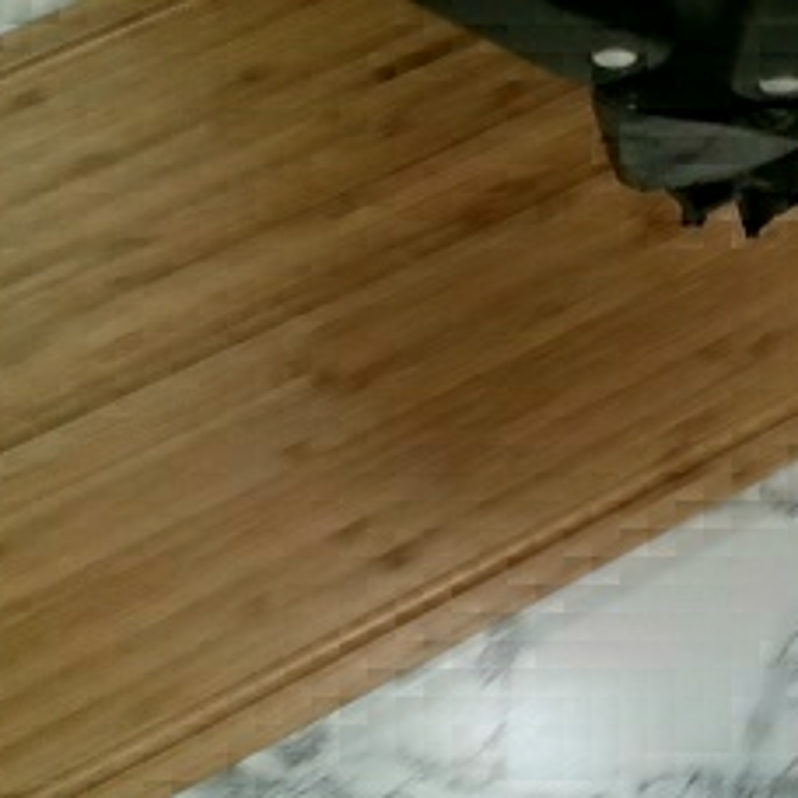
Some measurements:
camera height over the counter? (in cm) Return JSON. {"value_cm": 40.7}
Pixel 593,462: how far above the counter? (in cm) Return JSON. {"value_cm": 1.5}
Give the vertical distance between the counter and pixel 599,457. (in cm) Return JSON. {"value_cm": 1.5}
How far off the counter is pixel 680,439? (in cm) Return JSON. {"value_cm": 1.5}
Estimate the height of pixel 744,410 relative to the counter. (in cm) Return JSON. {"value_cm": 1.6}
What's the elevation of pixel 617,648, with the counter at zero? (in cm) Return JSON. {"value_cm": 0.0}
